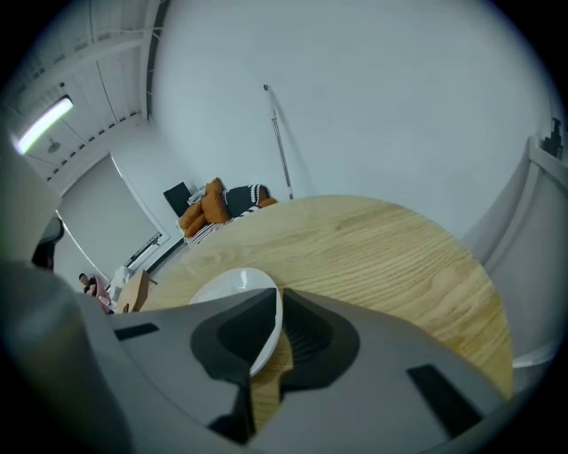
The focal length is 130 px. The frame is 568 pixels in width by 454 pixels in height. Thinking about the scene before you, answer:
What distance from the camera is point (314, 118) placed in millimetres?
457

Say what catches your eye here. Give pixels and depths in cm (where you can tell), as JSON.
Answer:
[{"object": "plate", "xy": [233, 286]}, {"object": "table", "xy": [381, 258], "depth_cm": 13.5}]

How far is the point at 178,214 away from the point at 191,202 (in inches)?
26.23

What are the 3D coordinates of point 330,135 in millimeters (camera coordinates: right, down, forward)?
(198, -364, 469)

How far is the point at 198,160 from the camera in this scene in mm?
1374

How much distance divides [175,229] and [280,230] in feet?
10.46

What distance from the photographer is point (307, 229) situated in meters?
0.24

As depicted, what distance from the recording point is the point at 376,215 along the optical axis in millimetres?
195

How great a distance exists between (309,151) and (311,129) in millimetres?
99

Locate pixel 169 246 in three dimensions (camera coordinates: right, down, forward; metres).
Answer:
(-2.495, 0.497, 2.424)

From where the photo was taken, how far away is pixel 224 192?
1.34 m

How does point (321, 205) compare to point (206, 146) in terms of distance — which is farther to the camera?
point (206, 146)

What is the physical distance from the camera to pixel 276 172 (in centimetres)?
79.4

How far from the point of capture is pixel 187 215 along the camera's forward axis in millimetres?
1468

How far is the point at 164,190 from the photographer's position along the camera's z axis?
7.004ft

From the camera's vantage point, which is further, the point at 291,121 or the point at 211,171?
the point at 211,171

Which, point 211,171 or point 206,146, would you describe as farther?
point 211,171

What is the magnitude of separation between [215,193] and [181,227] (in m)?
0.70
